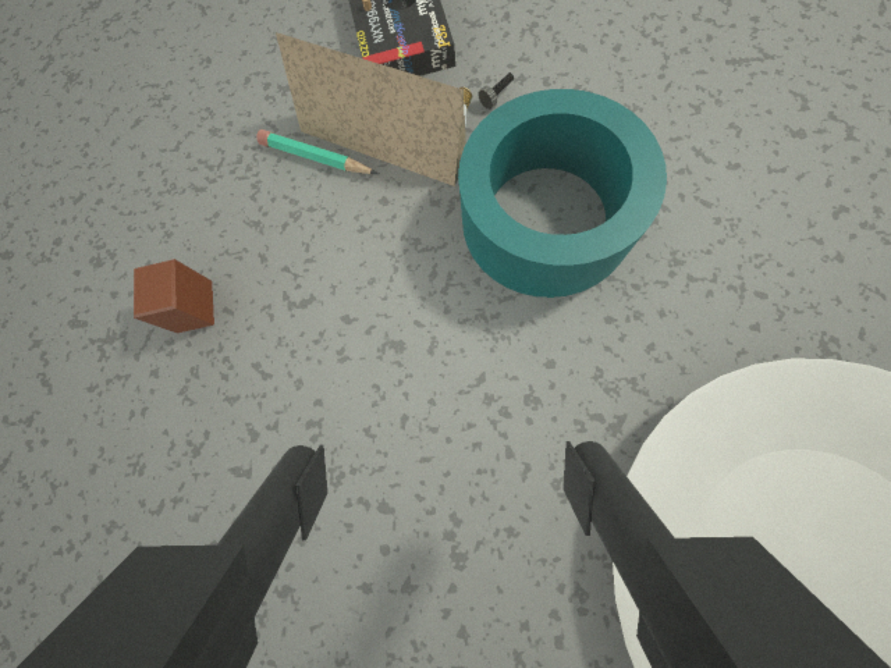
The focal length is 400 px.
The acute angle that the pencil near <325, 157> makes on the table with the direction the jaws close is 23°.
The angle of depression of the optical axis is 74°.
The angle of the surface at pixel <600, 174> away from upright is 0°.
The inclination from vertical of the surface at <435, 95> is 19°.
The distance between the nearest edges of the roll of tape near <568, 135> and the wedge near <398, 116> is 1.1 centimetres.
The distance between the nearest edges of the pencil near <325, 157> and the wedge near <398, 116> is 1.1 centimetres.
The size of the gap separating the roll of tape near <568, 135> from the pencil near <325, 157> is 6.3 centimetres.
